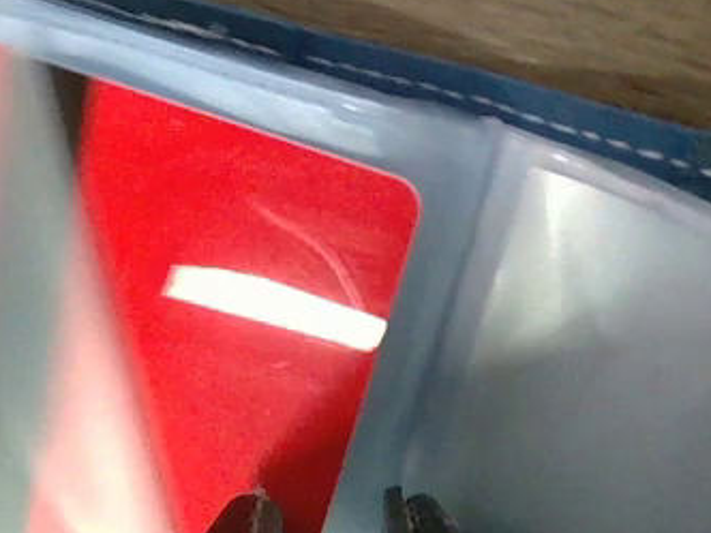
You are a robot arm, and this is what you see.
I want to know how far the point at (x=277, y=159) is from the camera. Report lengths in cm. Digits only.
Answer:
8.6
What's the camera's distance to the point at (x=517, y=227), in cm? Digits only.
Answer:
8.5
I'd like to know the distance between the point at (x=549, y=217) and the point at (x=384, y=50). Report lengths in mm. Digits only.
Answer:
26
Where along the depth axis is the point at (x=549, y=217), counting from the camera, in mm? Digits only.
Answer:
83
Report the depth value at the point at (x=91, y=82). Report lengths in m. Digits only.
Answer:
0.090
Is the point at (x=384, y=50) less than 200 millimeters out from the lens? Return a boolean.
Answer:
True
